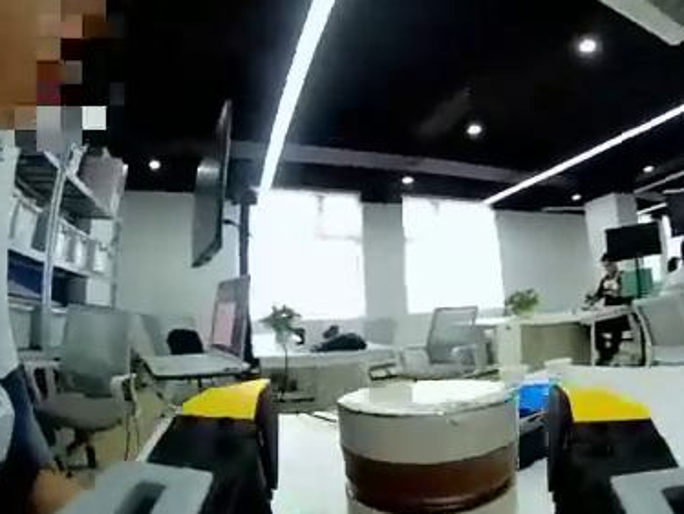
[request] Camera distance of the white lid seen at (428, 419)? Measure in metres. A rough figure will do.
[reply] around 0.1 m
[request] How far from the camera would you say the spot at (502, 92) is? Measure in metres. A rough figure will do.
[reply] around 3.1 m
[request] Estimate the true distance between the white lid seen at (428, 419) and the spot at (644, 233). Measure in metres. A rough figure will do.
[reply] around 4.1 m
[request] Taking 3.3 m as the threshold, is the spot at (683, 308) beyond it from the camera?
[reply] nope
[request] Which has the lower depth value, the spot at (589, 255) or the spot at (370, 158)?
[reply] the spot at (370, 158)
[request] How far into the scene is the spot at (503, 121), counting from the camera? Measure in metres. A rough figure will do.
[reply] around 3.6 m
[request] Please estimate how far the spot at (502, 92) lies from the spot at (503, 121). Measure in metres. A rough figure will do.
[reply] around 0.6 m
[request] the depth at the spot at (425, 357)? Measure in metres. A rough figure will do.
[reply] around 3.1 m
